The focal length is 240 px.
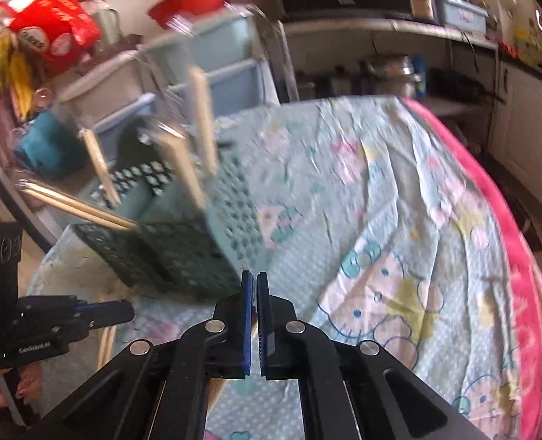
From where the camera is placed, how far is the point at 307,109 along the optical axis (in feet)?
1.629

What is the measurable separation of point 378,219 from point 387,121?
26.2cm

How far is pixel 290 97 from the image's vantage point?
64.9cm

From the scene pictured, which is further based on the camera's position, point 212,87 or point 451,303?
point 212,87

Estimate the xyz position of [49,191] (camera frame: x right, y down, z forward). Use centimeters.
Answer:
(-15.6, -2.0, 11.5)

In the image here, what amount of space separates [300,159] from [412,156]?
6.86 inches

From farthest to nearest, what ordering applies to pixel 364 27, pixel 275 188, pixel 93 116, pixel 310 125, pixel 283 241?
pixel 93 116
pixel 364 27
pixel 310 125
pixel 275 188
pixel 283 241

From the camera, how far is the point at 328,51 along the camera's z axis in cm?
86.7

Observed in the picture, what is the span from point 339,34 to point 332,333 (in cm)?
116.4

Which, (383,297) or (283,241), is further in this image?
(283,241)

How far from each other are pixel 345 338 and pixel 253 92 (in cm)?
71.9

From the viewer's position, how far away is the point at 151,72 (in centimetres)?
59.3

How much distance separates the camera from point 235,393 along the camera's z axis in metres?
0.149

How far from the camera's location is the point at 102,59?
1.648ft

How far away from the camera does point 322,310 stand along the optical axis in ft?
0.616

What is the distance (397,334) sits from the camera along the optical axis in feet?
0.509

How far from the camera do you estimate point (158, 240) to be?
0.526ft

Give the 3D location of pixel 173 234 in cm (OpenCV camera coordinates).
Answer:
(-6.6, 1.0, 15.3)

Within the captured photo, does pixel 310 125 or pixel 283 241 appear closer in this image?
pixel 283 241

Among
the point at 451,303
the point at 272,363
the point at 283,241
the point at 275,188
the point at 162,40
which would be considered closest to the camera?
the point at 272,363

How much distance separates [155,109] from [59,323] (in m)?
0.764

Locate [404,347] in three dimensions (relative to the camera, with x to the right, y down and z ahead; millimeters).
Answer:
(105, 98, 145)

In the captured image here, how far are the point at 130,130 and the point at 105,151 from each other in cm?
72.0
